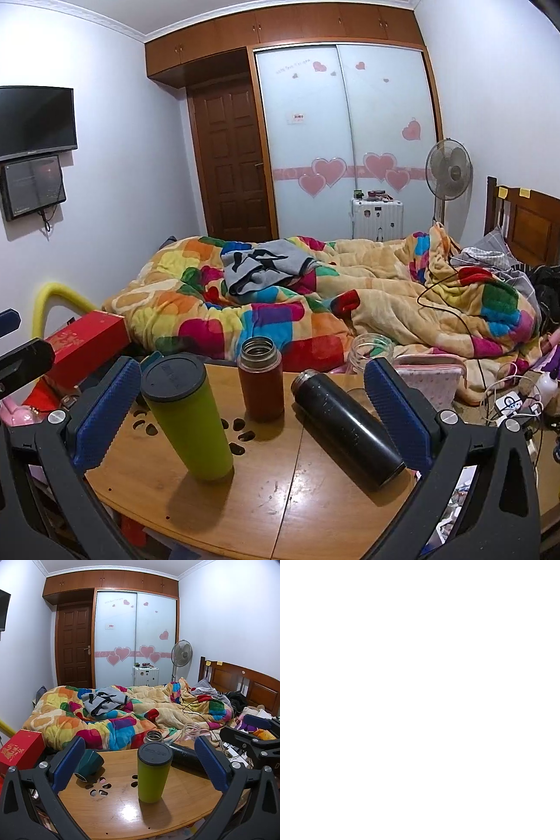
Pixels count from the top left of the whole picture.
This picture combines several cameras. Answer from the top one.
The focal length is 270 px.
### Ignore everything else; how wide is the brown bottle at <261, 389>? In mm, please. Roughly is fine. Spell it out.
fifty-nine millimetres

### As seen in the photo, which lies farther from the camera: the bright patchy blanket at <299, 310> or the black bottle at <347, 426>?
the bright patchy blanket

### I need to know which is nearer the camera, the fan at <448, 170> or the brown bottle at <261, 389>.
the brown bottle

